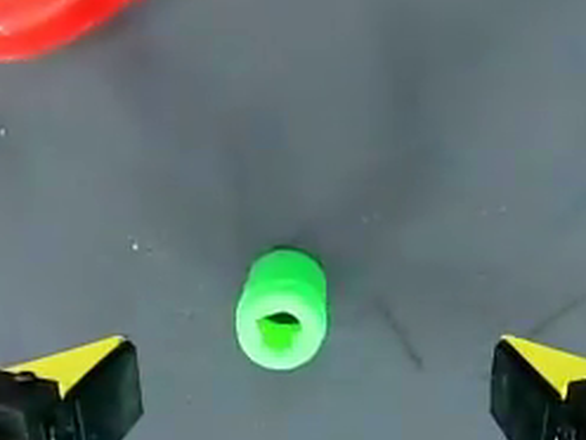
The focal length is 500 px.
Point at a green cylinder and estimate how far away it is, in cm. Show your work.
Pixel: (282, 303)
Endpoints: (237, 309), (324, 309)
Apparent size = 324 - 237 = 87 px
Actual size: about 2.3 cm
Distance = focal length * actual size / apparent size = 500 * 2.3 / 87 = 13.2 cm
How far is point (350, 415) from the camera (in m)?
0.18
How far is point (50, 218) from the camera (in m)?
0.17
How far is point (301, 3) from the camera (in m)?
0.18
